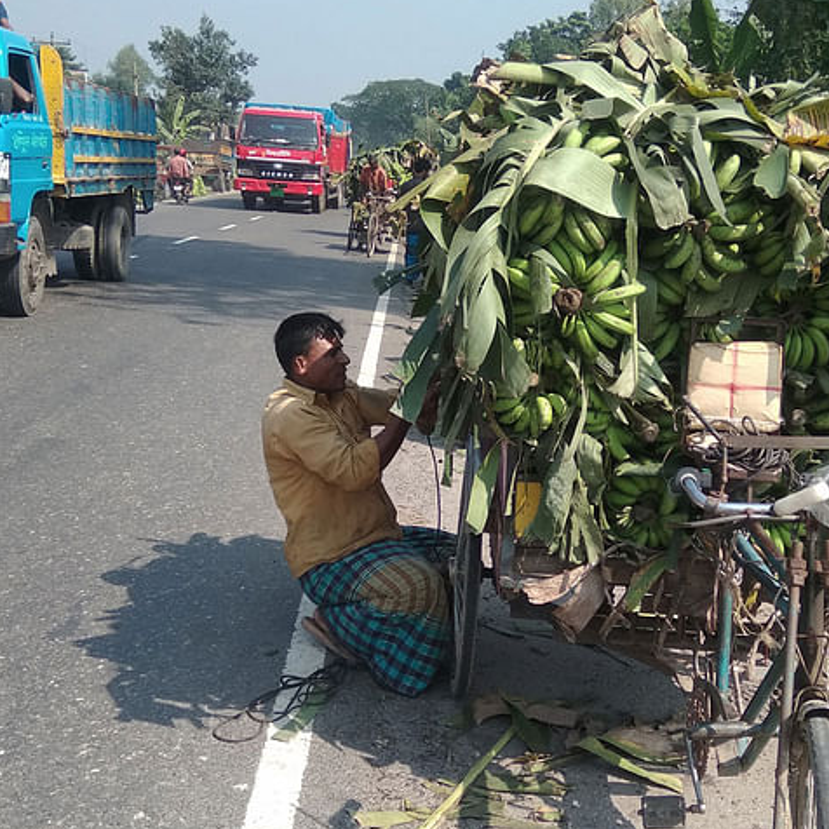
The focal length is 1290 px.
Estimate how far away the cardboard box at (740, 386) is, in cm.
364.5
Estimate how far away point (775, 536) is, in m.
3.699
